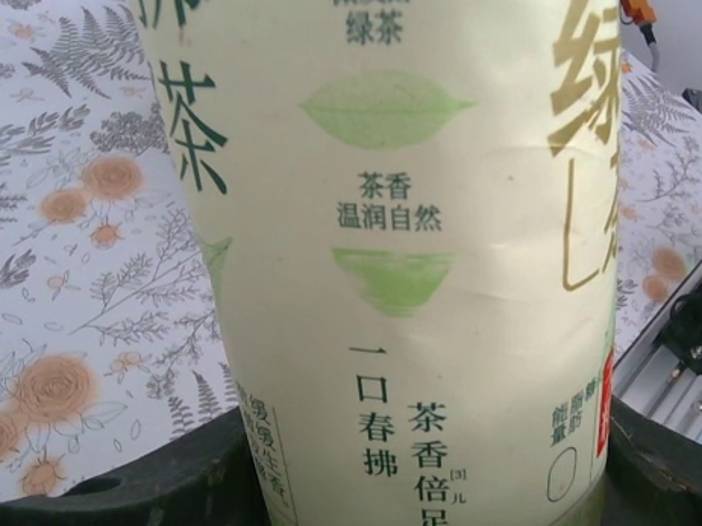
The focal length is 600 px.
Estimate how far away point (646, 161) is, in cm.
66.7
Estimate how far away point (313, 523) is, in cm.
8.1
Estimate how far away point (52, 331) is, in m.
0.39
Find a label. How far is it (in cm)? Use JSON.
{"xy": [391, 105], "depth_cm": 5.4}
